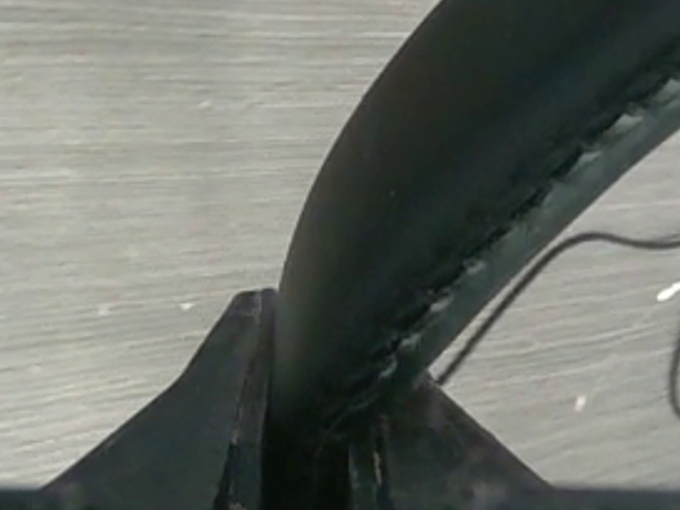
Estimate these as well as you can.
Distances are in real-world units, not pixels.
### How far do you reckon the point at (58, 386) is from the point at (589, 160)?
about 34.2 centimeters

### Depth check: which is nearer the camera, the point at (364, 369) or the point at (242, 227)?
the point at (364, 369)

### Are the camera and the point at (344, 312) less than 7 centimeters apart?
no

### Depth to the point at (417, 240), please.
about 8.4 centimeters

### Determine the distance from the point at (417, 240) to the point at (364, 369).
about 1.2 centimeters

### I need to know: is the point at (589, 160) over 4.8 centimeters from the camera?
yes

